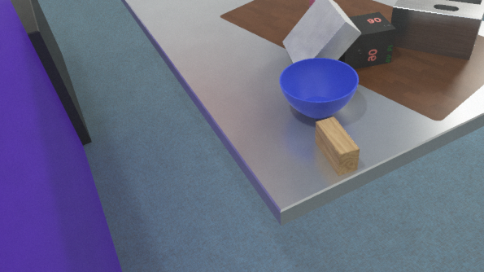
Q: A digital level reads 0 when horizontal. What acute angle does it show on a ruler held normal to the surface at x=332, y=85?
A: 38 degrees
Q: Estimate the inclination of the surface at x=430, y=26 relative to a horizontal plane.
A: 90 degrees
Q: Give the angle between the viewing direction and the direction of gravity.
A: 49 degrees
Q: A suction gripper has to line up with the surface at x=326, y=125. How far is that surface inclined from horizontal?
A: 0 degrees
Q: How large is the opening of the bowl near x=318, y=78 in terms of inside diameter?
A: 10.4 cm
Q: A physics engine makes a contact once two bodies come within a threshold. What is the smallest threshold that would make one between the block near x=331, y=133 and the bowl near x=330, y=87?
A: 1.3 cm
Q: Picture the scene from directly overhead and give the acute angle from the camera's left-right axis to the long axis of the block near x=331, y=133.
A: 73 degrees
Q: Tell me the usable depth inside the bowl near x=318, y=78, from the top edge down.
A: 4.9 cm
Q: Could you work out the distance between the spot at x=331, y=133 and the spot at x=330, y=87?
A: 12.5 cm
